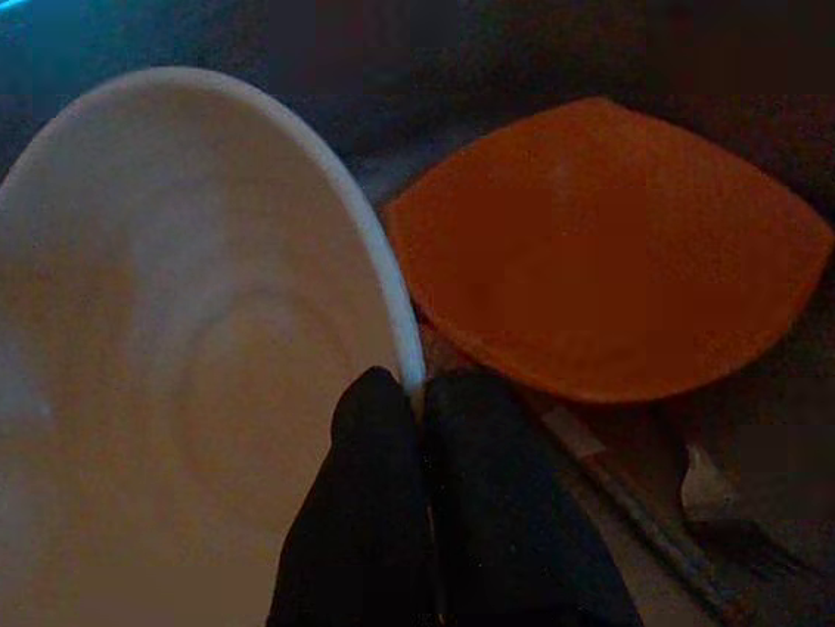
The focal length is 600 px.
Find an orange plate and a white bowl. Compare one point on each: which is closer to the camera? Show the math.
Orange plate: pixel (601, 254), depth ≈ 31.8 cm
White bowl: pixel (183, 281), depth ≈ 16.9 cm
Compare the depths: 16.9 < 31.8
Closer to the camera: white bowl
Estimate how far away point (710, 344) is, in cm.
26.3
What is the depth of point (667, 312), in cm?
29.1
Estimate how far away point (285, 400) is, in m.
0.154
